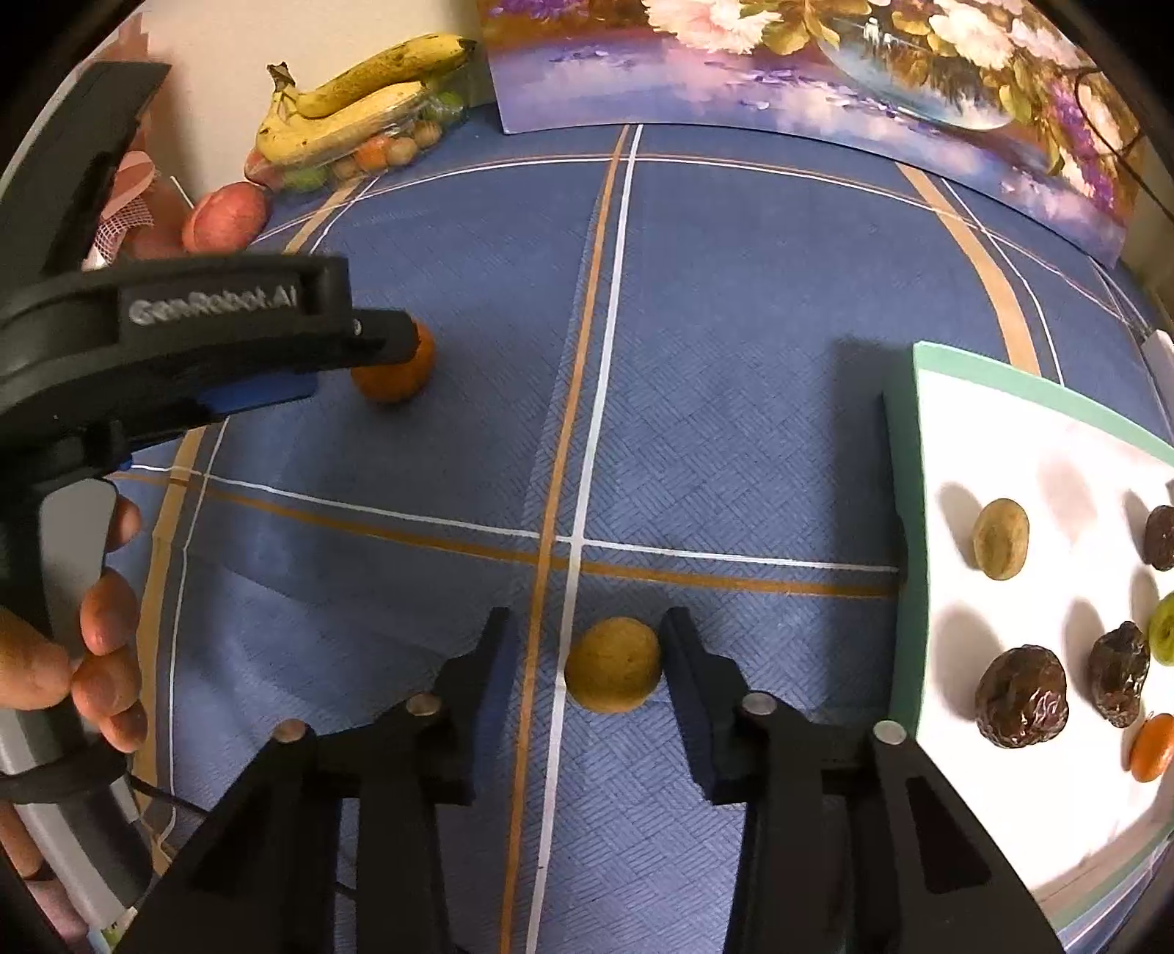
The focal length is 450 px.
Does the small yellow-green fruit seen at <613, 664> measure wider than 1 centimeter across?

Yep.

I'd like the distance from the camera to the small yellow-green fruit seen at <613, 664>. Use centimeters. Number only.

10.4

